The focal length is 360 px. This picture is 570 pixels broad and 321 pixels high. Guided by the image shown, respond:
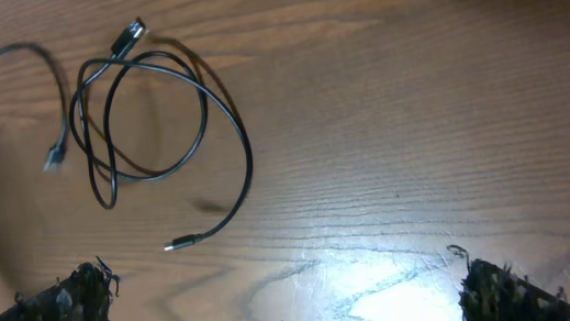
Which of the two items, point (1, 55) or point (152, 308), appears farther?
point (1, 55)

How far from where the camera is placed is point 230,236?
329mm

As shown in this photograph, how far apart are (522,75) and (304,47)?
15.3 cm

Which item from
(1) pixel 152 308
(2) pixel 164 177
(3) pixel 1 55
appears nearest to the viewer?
(2) pixel 164 177

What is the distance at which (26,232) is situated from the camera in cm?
42.2

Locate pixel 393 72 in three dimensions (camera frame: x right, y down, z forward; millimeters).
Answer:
(80, -65, 265)

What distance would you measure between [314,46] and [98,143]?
0.245 m

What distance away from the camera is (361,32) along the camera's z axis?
26.9cm

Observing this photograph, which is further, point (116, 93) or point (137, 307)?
point (137, 307)

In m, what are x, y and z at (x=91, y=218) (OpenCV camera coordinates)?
(-0.212, 0.063, 0.383)

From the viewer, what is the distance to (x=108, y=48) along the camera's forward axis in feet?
1.139

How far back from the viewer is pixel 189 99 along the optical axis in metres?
0.325

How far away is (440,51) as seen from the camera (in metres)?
0.254

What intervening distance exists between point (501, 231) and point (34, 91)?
469 mm

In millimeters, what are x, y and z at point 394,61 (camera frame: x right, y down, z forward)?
(81, -73, 264)

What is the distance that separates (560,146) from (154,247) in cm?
35.3

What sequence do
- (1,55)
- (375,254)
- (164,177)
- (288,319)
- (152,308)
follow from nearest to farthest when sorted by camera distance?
1. (375,254)
2. (288,319)
3. (164,177)
4. (152,308)
5. (1,55)

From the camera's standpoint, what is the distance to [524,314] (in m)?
0.072

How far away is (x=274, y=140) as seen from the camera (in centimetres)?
30.3

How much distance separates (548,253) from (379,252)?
11.4 centimetres

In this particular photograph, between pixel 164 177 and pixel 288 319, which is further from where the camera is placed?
pixel 164 177

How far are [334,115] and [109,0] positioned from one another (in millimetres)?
246

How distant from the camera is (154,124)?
1.117ft
